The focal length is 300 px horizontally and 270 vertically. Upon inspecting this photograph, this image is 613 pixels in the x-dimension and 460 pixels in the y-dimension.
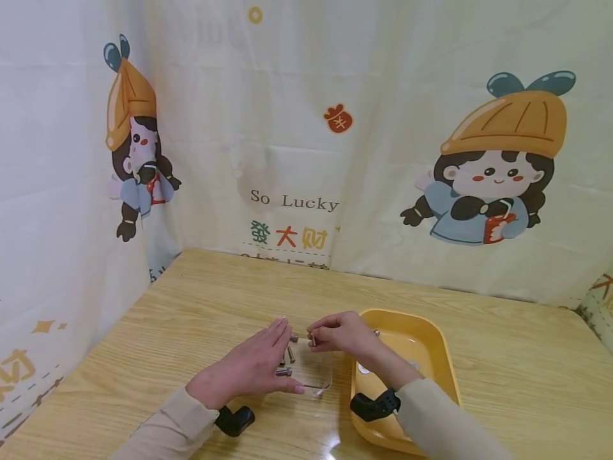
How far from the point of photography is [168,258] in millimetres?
793

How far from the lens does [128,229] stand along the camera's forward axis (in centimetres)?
54.3

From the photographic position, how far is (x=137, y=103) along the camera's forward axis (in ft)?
1.82

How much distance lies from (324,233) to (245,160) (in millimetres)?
271

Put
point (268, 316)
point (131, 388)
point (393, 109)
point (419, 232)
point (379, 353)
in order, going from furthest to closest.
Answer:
point (419, 232)
point (268, 316)
point (393, 109)
point (131, 388)
point (379, 353)

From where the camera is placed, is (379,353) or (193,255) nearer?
(379,353)

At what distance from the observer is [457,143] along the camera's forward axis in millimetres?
560

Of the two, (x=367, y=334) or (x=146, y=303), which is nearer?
(x=367, y=334)

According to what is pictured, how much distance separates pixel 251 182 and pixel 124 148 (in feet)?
0.88

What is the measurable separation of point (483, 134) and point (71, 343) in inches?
32.07

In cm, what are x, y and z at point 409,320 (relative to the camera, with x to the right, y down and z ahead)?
(19.2, 18.8, 55.2)

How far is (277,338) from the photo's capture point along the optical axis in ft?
1.61

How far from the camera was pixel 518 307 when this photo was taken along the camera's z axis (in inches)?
27.62

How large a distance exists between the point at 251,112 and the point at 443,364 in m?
0.65

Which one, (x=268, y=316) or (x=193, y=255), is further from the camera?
(x=193, y=255)

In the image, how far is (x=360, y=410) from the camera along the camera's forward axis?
37.8cm

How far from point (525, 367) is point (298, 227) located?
0.55m

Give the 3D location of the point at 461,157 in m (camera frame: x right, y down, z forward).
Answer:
(0.300, -0.156, 0.574)

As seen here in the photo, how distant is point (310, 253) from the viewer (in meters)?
0.77

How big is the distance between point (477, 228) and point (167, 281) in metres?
0.71

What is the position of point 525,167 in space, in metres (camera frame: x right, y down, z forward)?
(0.415, -0.132, 0.566)

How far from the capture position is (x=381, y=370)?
40.1 centimetres

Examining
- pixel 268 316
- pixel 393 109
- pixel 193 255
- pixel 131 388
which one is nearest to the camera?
pixel 131 388
